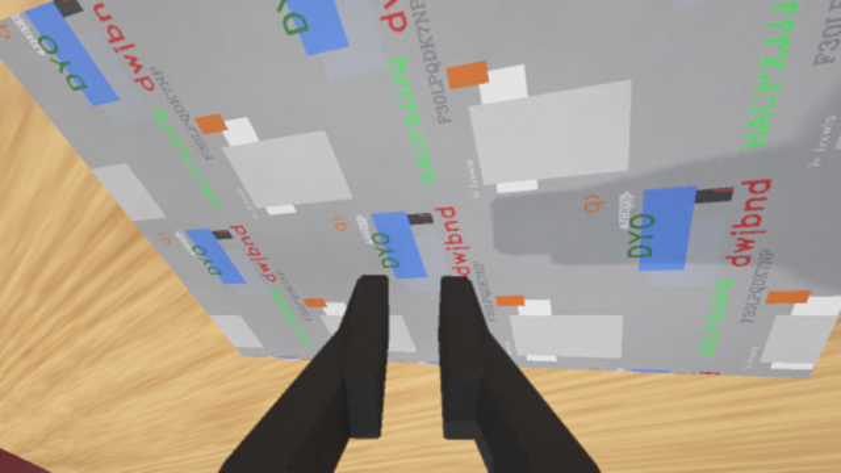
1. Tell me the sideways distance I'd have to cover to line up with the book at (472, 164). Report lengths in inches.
Right: 0.6 in.
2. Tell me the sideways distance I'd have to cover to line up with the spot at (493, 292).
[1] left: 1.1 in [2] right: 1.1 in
2
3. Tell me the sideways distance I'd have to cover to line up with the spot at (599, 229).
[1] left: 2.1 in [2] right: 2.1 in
2
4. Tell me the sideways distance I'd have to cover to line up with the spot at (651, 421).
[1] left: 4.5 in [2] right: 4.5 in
2
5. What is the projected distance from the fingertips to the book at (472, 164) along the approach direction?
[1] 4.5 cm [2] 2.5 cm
2
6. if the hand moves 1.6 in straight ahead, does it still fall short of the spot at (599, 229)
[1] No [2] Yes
1
